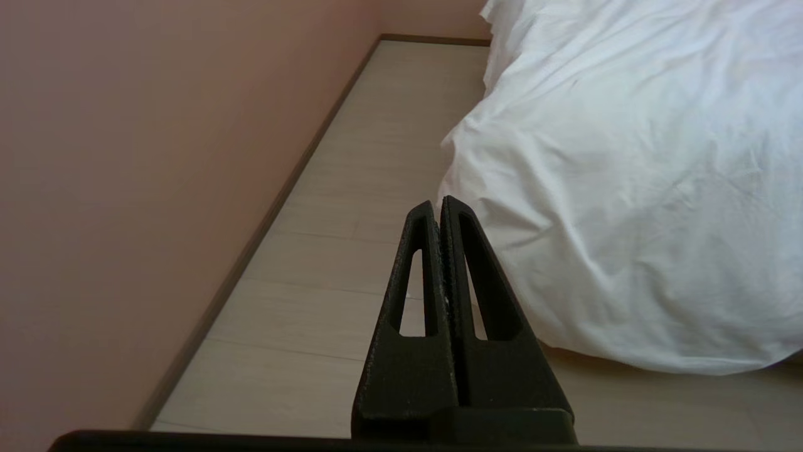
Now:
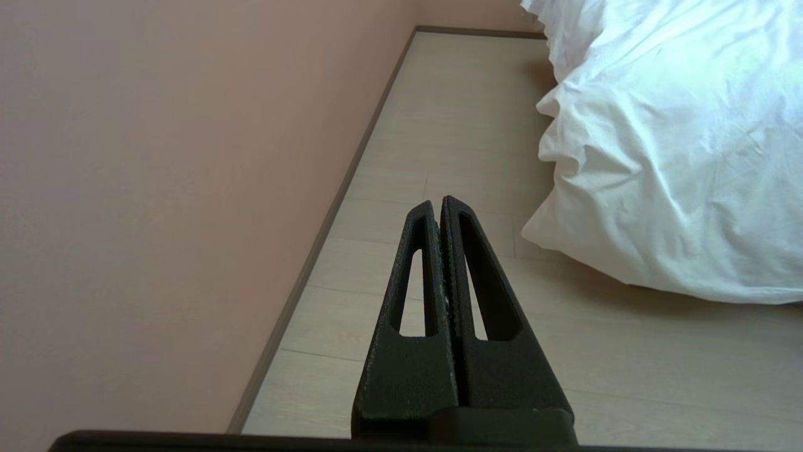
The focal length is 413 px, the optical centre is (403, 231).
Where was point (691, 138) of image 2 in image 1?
[609, 189]
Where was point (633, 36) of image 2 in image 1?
[549, 62]
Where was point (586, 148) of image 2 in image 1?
[483, 201]
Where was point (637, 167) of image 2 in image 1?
[546, 223]
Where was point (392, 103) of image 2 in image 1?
[342, 119]
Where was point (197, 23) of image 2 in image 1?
out of view
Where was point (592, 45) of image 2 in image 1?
[504, 73]
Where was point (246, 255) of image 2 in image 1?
[84, 329]
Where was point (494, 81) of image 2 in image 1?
[454, 94]
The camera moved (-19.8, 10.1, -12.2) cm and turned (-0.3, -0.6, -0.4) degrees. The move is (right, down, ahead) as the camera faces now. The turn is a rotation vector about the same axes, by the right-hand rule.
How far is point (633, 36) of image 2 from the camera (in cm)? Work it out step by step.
Match in image 1: (549, 62)
Lens distortion: small
Corrected for the turn = (549, 62) rotated by (0.3, 0.6, 0.4) degrees = (555, 60)
Parallax in x = 555 - 633 = -78 px
Pixels from centre = 555 - 403 = 152 px
Depth = (focal length · move right - pixels from centre · move ahead) / parallax = (413 · (-19.8) - 152 · (-12.2)) / (-78) = (-8177.4 - (-1854.4)) / (-78) = -6323 / (-78) = 81.1 cm
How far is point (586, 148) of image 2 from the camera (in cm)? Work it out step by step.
Match in image 1: (483, 201)
Lens distortion: small
Corrected for the turn = (483, 201) rotated by (0.3, 0.6, 0.4) degrees = (488, 199)
Parallax in x = 488 - 586 = -98 px
Pixels from centre = 488 - 403 = 85 px
Depth = (focal length · move right - pixels from centre · move ahead) / parallax = (413 · (-19.8) - 85 · (-12.2)) / (-98) = (-8177.4 - (-1037)) / (-98) = -7140.4 / (-98) = 72.9 cm
